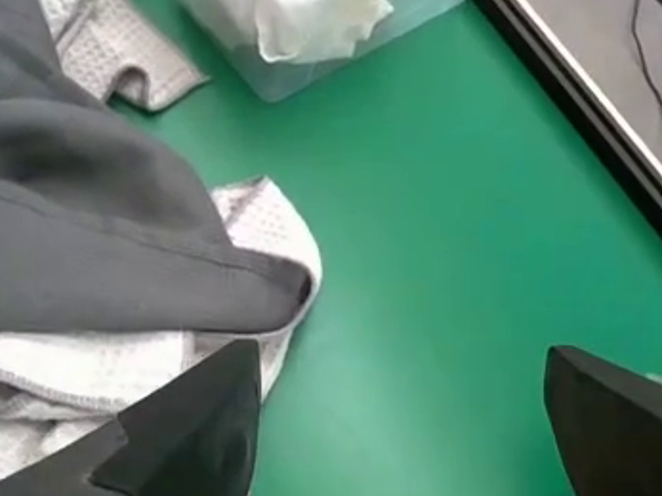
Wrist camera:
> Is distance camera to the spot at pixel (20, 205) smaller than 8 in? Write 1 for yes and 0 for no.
0
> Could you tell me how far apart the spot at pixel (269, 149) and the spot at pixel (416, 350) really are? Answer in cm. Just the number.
17.4
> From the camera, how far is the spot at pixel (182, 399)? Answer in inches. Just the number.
3.1
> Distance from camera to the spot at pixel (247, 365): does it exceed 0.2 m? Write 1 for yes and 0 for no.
0
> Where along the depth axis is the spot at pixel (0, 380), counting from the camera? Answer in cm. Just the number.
26.6
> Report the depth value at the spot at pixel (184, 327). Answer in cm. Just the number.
31.1
